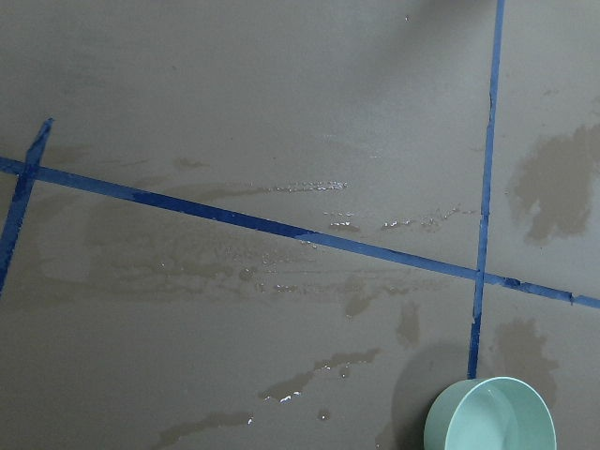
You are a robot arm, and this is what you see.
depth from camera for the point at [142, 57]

The point at [142, 57] sits about 33.9 centimeters away.

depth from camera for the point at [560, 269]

The point at [560, 269] sits about 46.5 centimeters away.

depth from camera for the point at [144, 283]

The point at [144, 283] sits about 31.9 centimeters away.

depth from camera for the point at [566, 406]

The point at [566, 406] sits about 44.3 centimeters away.

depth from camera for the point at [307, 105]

The point at [307, 105] sits about 38.5 centimeters away.

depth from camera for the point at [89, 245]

The point at [89, 245] sits about 30.9 centimeters away.

